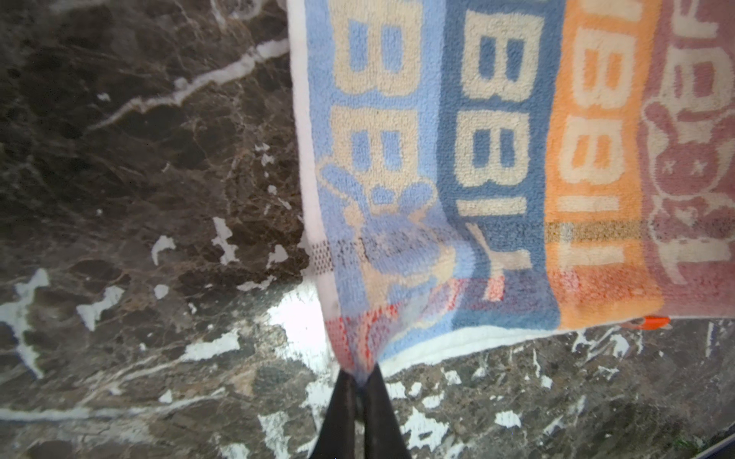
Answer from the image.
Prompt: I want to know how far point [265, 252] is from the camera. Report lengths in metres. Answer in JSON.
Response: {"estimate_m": 0.121}

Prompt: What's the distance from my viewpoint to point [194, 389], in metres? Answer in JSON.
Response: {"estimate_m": 0.127}

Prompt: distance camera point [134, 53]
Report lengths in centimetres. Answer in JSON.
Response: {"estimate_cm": 9.4}

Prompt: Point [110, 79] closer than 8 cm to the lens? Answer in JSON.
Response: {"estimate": false}

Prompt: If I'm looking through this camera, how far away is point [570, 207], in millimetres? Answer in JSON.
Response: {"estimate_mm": 140}

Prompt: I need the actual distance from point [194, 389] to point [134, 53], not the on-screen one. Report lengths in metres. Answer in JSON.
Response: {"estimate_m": 0.138}

